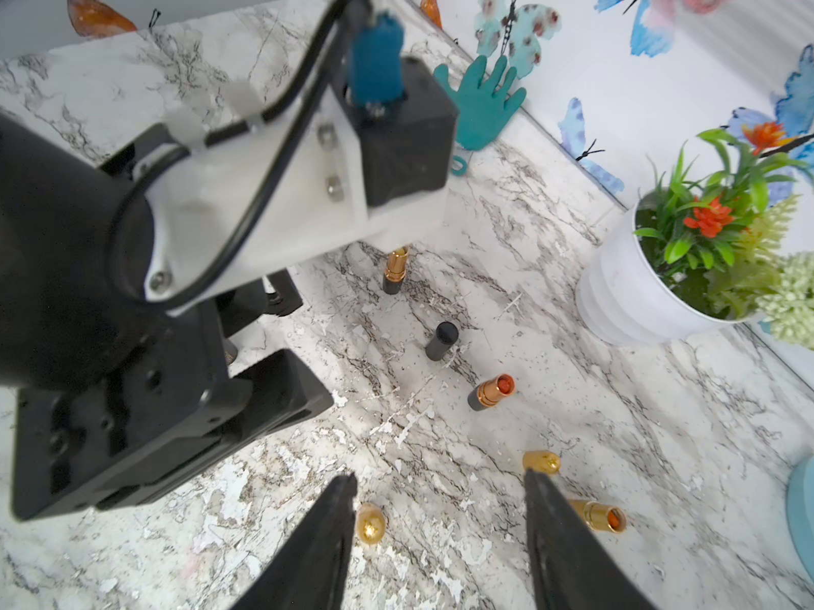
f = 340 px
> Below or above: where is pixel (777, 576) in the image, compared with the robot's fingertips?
below
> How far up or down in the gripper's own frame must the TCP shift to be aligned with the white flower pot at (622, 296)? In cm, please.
down 4.4 cm
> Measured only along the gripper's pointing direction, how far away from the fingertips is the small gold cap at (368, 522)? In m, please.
0.084 m
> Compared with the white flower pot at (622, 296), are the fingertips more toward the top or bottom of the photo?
bottom
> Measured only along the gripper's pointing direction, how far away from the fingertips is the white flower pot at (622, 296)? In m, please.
0.215 m
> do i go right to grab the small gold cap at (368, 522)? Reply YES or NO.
NO
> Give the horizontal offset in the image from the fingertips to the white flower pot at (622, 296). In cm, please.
right 16.9 cm
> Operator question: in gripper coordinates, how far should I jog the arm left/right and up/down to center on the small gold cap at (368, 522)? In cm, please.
left 4.4 cm and down 14.3 cm
